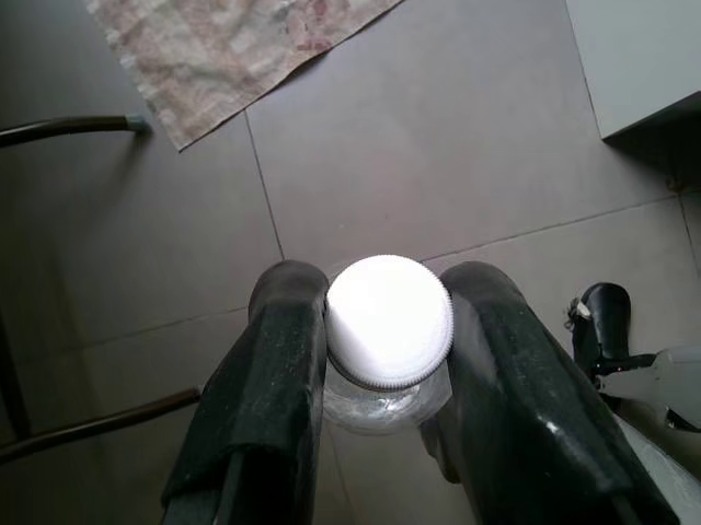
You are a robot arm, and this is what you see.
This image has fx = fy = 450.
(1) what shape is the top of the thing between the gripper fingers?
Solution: It's round, like a flat disc.
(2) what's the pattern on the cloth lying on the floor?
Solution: blotchy faded reddish marks on beige
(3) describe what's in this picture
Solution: A black two-fingered gripper holds a clear container with a white lid above a grey tiled floor, with a cloth, metal legs and a white boxy object around it.
(4) If I'm looking through this camera, how far away is the patterned mat seen at (219, 44)?
Solution: 64.8 cm.
